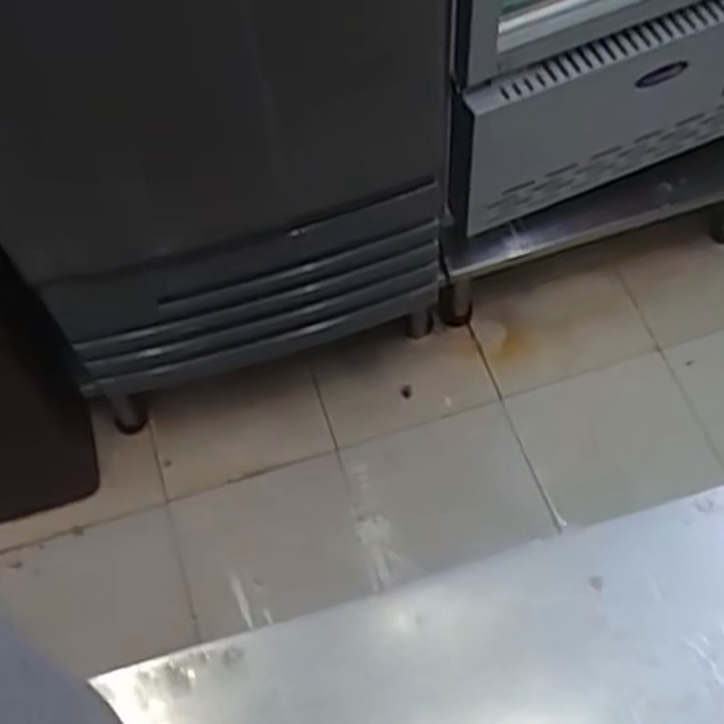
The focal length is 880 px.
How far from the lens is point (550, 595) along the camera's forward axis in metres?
0.476

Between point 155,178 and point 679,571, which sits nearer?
point 679,571

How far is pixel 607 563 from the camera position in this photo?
0.487 m

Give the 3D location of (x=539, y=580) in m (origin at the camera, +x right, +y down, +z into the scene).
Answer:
(0.101, 0.124, 0.481)

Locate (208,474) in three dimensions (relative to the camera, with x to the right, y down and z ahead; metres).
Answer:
(-0.263, 0.200, 1.516)

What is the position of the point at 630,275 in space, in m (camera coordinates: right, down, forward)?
(0.491, -0.149, 1.631)

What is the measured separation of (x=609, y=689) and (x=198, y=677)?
0.737ft

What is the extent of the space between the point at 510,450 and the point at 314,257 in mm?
518

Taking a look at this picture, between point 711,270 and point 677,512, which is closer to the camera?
point 677,512

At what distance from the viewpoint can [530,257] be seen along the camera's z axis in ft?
4.872

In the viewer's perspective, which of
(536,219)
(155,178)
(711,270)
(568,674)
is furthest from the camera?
(711,270)

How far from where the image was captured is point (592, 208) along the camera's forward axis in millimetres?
1440

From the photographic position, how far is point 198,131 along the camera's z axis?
0.944 metres

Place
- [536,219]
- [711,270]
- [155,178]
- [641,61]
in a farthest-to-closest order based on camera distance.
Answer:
[711,270], [536,219], [641,61], [155,178]

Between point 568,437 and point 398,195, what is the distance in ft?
1.943

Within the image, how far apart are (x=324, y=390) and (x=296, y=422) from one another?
73mm

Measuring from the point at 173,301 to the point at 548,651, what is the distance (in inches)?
33.79

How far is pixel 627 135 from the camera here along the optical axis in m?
1.332

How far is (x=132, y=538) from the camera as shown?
148.3 centimetres

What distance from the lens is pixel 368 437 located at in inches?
60.26

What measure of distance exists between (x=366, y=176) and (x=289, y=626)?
0.736 metres

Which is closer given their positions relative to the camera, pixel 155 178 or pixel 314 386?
pixel 155 178

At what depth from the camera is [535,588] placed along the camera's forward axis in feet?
1.571
